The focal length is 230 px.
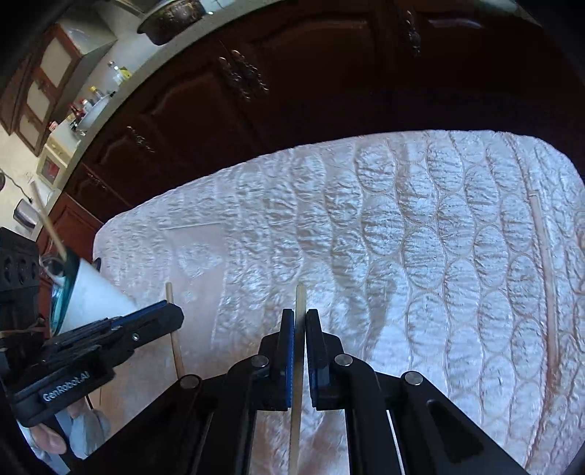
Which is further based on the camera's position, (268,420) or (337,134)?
(337,134)

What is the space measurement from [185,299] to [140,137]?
676 mm

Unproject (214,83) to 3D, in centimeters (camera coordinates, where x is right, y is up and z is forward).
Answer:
(-20.4, 44.9, 41.8)

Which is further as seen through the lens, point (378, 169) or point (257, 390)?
point (378, 169)

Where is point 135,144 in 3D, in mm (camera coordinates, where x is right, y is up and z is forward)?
(-549, 398, 559)

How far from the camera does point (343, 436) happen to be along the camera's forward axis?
115mm

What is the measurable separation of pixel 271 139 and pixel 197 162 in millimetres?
271

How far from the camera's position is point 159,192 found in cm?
78.7

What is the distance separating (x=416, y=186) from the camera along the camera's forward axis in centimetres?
14.3

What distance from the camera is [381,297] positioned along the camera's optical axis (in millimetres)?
150

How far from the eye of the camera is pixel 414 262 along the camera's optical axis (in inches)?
5.71

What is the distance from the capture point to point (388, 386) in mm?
67

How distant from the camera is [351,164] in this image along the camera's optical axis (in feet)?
0.535

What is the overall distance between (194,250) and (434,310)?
237 millimetres

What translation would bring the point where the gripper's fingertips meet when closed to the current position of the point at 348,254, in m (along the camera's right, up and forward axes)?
(0.040, 0.041, 0.039)

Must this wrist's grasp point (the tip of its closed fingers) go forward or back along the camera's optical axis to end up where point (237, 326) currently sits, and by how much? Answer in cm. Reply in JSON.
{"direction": "forward", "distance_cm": 5.6}

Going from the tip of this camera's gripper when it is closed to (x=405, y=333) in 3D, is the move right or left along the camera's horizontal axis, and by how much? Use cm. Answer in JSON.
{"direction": "right", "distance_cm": 7.4}

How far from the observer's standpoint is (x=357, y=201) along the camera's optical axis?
0.163m

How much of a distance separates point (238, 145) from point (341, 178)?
0.560 m

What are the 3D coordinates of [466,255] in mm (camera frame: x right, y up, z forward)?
(123, 3, 127)

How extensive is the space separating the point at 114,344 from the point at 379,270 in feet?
0.575

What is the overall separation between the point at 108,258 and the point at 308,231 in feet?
1.262

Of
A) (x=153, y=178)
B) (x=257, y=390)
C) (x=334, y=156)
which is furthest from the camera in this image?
(x=153, y=178)

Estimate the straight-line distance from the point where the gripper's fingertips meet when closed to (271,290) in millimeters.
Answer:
64

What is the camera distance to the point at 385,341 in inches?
5.43

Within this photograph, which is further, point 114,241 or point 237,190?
point 114,241

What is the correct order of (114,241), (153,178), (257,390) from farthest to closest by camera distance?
(153,178)
(114,241)
(257,390)
